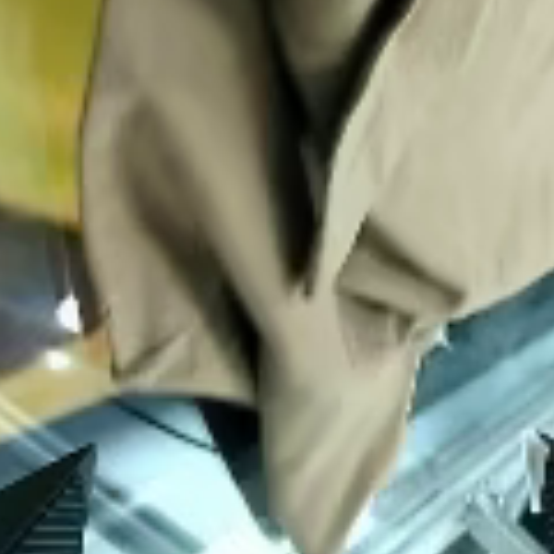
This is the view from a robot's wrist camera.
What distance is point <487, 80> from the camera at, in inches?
Around 16.1 inches.
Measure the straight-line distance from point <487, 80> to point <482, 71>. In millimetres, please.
Close to 8 millimetres.
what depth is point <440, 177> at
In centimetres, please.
Roughly 41.2 centimetres.
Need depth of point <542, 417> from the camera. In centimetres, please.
Somewhere near 76.1 centimetres.
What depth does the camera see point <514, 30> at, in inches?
Point <514, 30> sits about 16.0 inches away.
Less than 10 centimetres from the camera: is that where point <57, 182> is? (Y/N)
N.
